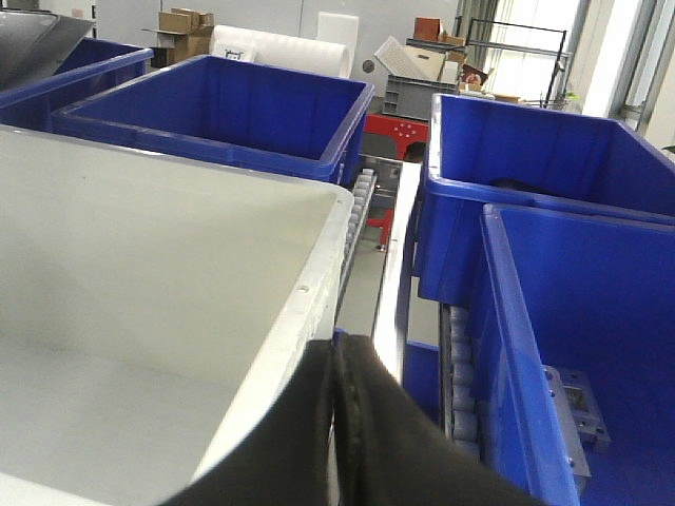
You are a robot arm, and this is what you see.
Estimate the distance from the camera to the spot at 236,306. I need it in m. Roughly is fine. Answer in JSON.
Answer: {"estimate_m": 0.46}
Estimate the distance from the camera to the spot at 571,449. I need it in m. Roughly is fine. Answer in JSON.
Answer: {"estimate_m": 0.44}
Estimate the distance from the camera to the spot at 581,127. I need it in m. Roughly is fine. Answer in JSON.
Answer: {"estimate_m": 1.01}
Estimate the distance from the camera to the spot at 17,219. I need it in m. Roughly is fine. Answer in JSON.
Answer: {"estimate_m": 0.47}
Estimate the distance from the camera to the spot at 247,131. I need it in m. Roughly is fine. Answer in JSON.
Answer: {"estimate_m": 1.15}
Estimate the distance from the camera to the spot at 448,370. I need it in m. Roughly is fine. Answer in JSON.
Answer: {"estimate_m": 0.60}
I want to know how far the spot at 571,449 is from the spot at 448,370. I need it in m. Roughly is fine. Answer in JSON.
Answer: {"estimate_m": 0.18}
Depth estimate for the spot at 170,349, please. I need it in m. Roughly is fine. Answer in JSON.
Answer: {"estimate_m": 0.50}
